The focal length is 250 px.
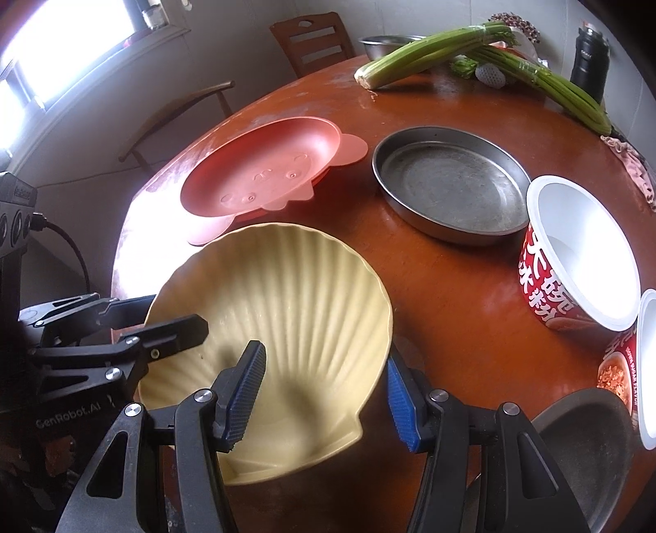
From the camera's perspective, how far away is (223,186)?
0.723ft

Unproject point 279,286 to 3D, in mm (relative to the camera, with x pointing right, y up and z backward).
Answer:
(-26, -4, -149)

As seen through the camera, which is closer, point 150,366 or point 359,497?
point 359,497

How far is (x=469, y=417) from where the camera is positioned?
6.5 centimetres

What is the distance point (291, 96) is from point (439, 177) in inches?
11.76

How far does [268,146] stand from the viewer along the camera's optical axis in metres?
0.232

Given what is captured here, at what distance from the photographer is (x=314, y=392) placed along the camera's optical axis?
128 millimetres

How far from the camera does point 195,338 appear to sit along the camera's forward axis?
0.421 feet

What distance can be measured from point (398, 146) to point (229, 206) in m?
0.161

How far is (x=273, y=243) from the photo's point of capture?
0.147 metres

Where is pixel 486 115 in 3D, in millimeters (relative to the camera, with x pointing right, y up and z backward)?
(222, 226, -237)

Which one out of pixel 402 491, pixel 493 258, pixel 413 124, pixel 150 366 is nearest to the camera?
pixel 402 491

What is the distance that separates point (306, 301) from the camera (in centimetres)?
14.3

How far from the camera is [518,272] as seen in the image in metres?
0.132

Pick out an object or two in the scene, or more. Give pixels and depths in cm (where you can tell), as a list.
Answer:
- black flask [588, 62]
- dark steel bowl [586, 447]
- orange animal-shaped plate [263, 168]: 22.3 cm
- patterned cloth [632, 164]
- round steel pan [451, 185]: 17.9 cm
- yellow shell-shaped plate [283, 328]: 14.4 cm

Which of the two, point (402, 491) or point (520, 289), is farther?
point (520, 289)

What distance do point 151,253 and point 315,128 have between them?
0.662ft

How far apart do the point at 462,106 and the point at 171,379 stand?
1.432ft
